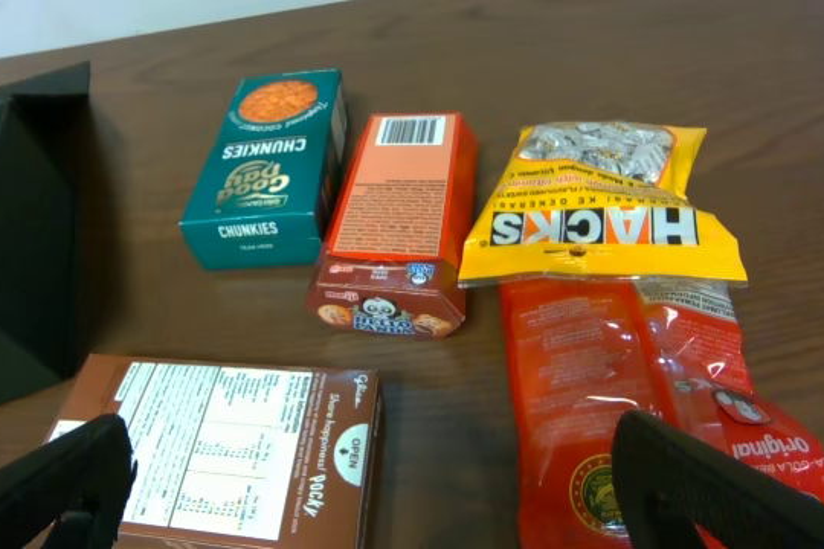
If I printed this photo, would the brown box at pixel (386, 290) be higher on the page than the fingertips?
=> Yes.
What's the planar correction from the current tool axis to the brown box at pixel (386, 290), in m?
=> Right 0.010 m; down 0.033 m.
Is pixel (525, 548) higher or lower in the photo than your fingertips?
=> Lower.
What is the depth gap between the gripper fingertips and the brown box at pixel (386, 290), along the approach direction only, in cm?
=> 13.6 cm.
